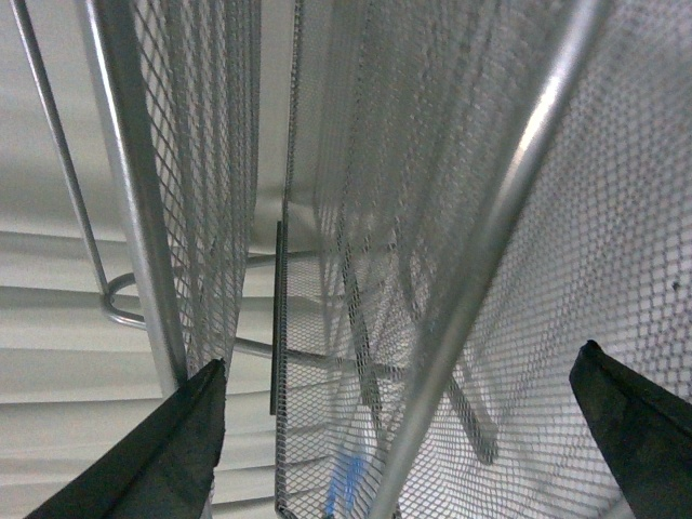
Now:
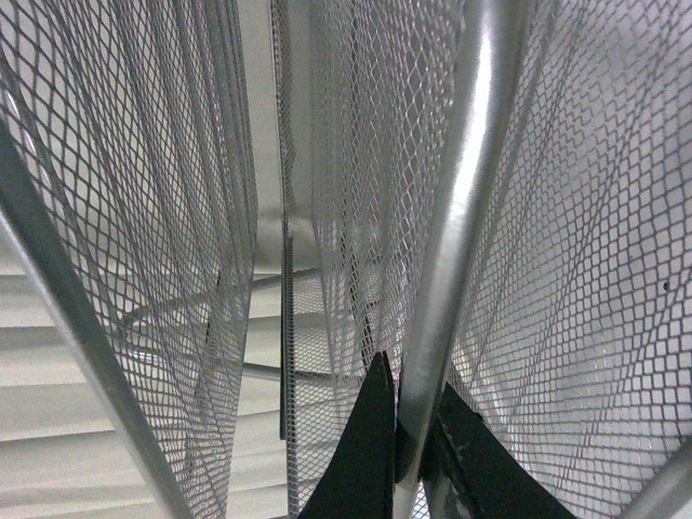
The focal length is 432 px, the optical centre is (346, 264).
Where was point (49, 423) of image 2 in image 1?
[33, 388]
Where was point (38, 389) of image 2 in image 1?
[25, 353]
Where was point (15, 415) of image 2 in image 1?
out of view
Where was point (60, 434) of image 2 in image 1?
[44, 400]
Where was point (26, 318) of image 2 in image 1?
[19, 278]
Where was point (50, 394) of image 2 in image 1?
[37, 359]
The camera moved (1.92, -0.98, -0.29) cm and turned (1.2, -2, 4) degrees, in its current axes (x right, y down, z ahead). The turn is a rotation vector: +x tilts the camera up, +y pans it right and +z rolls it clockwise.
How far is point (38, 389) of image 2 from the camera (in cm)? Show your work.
Match in image 1: (25, 353)
Lens distortion: small
Without the rotation = (25, 353) rotated by (-1.2, 2, -4) degrees = (53, 381)
Parallax in x = 53 - 38 = 15 px
Pixels from centre = 53 - 346 = -293 px
Depth = (focal length × move right - pixels from centre × move ahead) / parallax = (432 × 1.92 - (-293) × (-0.29)) / 15 = (829.44 - 84.97) / 15 = 744.47 / 15 = 49.6 cm
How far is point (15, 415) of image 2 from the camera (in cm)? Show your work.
Match in image 1: out of view, so can't triangulate
Estimated depth ≈ 50.6 cm
